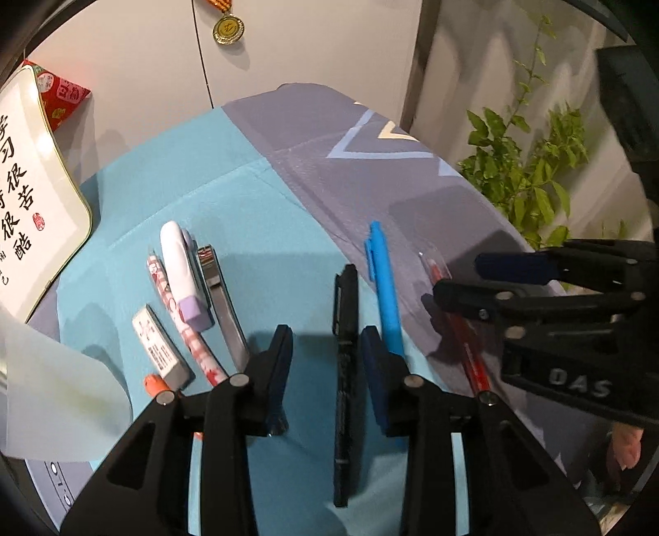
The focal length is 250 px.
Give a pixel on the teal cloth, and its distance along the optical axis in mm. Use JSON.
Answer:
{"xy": [247, 231], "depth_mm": 169}

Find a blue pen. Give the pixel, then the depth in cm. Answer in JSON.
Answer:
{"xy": [384, 289], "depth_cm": 14.3}

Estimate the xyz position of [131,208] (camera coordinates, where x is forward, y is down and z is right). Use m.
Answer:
(0.182, -0.059, -0.192)

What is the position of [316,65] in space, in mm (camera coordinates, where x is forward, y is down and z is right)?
(430, -455, -32)

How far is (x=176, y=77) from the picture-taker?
306mm

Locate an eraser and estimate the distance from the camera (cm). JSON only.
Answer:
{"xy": [163, 351], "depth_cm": 11.5}

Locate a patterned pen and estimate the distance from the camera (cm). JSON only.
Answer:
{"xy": [181, 326], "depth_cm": 12.6}

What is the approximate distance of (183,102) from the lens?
0.359 meters

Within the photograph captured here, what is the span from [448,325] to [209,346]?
0.466ft

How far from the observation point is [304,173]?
0.200 metres

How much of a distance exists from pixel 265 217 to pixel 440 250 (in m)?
0.127

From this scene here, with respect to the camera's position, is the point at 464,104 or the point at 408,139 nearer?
the point at 408,139

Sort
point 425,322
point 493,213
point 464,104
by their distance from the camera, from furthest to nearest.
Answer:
point 464,104 > point 493,213 > point 425,322

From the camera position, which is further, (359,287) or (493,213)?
(493,213)

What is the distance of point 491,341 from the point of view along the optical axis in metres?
0.132

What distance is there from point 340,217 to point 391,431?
0.472 ft

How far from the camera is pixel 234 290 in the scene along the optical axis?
0.484ft

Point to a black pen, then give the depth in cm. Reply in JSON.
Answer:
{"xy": [345, 371], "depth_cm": 11.8}

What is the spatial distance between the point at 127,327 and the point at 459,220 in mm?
262

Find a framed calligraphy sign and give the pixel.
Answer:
[33,198]

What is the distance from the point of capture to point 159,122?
362 mm

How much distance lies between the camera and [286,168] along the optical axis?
0.203 metres

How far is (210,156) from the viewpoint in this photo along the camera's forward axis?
0.706ft
